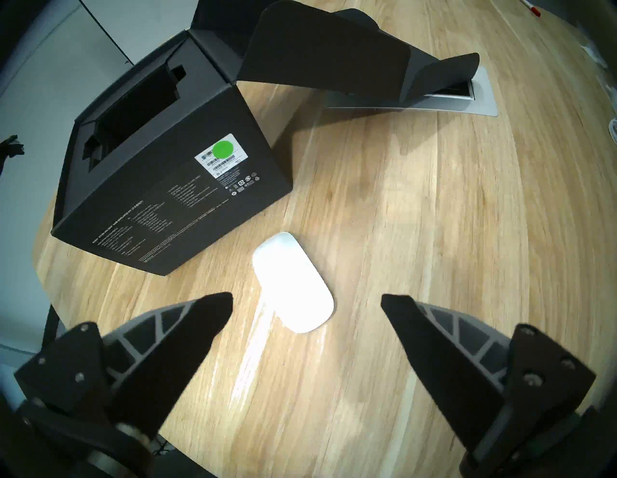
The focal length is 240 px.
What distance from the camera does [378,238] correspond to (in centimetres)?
24.9

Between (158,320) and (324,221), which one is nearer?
(158,320)

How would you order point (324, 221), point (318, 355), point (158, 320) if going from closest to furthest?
point (158, 320) → point (318, 355) → point (324, 221)

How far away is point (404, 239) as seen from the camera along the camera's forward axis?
0.241 metres

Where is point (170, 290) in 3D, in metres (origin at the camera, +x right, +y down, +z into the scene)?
(-0.177, 0.075, 0.294)

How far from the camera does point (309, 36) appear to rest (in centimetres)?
16.0

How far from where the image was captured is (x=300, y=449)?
0.624ft

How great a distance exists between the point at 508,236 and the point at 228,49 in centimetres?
35.0

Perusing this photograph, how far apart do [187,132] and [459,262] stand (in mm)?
270

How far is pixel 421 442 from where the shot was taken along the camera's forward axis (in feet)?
0.551

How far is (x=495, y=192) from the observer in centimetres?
23.2

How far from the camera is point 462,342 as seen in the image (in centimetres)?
6.9

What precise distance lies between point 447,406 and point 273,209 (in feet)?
0.868

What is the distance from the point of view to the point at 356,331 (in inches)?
8.67

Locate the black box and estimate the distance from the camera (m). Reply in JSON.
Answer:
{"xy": [173, 187], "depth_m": 0.205}

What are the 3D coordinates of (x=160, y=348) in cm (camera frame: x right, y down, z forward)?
(-4.2, 3.3, 6.1)

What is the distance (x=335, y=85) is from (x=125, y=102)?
0.261 meters

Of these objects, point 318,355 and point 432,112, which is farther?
point 432,112

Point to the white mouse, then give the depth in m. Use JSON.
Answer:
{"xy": [294, 283], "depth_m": 0.247}

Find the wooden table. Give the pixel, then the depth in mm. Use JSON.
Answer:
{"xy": [434, 233], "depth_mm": 235}
